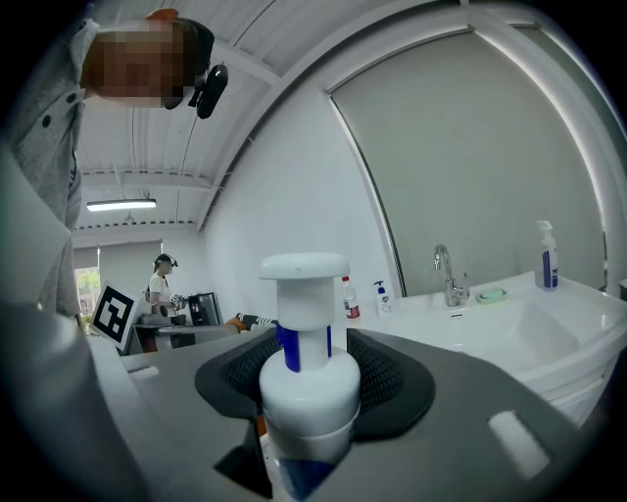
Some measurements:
(1) How far away from the viewer does point (253, 142) sit?
A) 1.38 m B) 0.73 m
Solution: A)
(2) Is point (249, 272) less than 0.67 m from the camera?
A) No B) Yes
Solution: A)
(3) I'd like the distance from the camera to point (331, 130).
A) 0.79 m B) 0.37 m
Solution: A)
